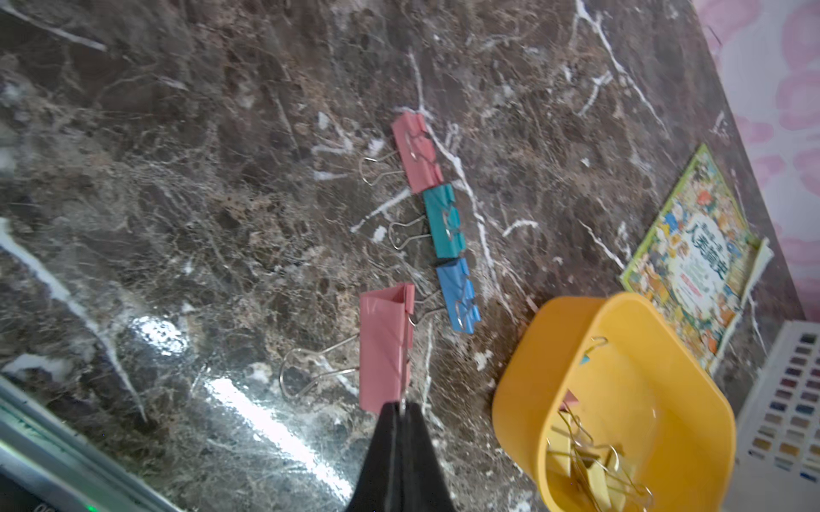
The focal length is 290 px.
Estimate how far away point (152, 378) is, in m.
0.16
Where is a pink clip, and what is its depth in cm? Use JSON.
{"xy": [417, 150], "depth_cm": 20.2}
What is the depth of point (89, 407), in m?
0.15
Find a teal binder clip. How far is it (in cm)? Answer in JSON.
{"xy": [440, 198], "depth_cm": 20.8}
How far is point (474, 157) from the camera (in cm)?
24.2
